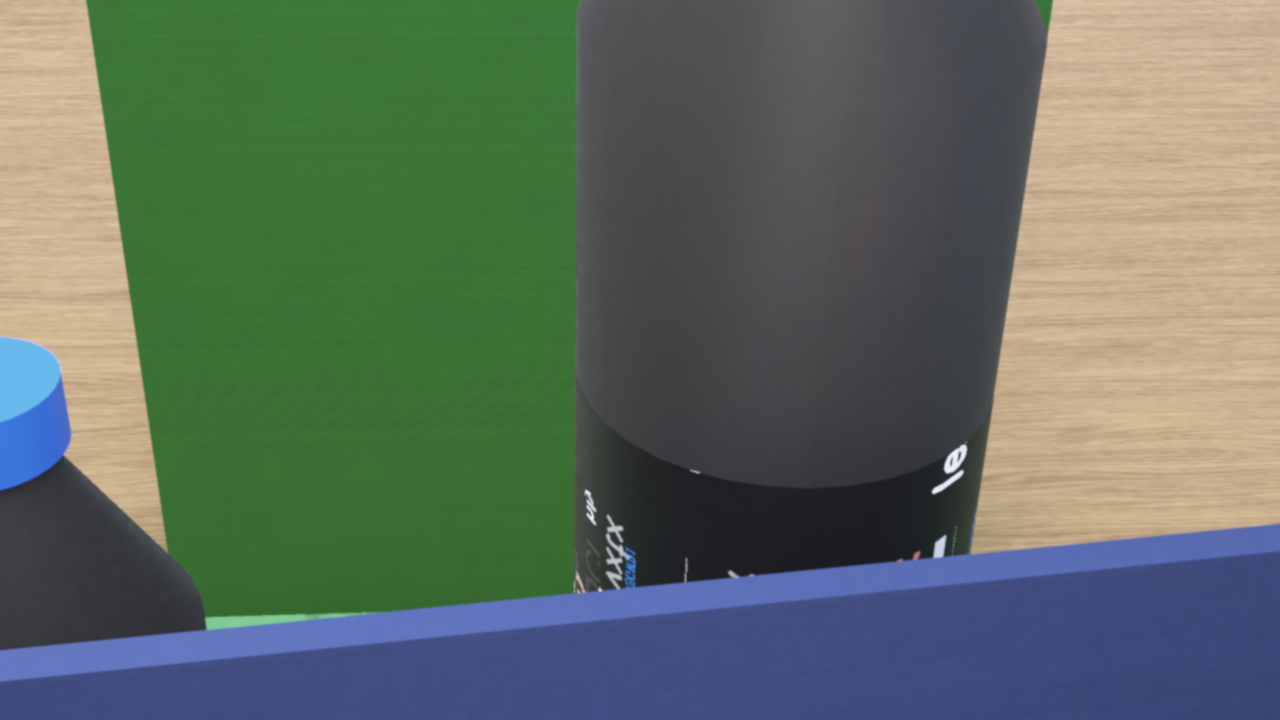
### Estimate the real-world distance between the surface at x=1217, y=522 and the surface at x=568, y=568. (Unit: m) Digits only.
0.711

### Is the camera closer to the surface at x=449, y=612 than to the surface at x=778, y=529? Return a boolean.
true

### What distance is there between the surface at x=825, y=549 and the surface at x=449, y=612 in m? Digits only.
0.093

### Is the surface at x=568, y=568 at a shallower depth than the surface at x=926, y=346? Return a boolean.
false

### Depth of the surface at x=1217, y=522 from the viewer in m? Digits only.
1.887

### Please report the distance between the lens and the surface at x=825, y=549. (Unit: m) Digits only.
0.345

